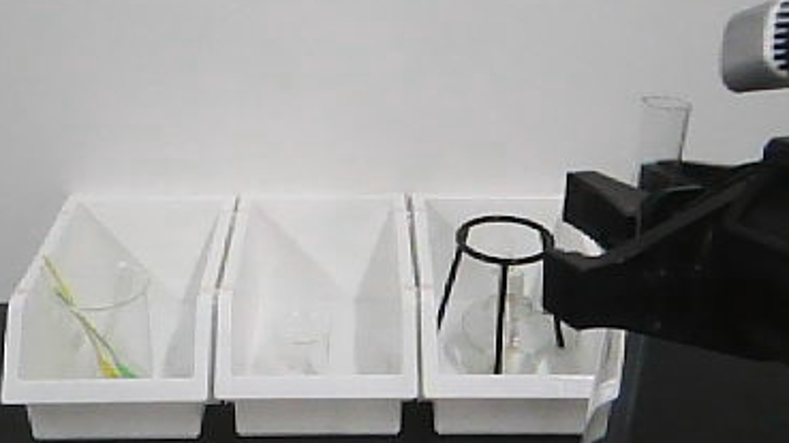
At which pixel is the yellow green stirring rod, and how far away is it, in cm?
(110, 358), 90.3 cm
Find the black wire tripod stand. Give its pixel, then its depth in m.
(465, 249), 0.980 m
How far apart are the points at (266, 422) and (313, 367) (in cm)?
9.9
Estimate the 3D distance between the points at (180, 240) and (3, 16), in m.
0.252
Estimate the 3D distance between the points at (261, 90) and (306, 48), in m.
0.057
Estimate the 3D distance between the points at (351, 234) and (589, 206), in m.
0.609
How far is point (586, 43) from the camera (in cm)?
92.2
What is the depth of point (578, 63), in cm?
92.7
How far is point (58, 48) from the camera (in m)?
0.917
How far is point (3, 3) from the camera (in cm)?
90.7
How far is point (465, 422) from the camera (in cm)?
82.2
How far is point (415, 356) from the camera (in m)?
0.803
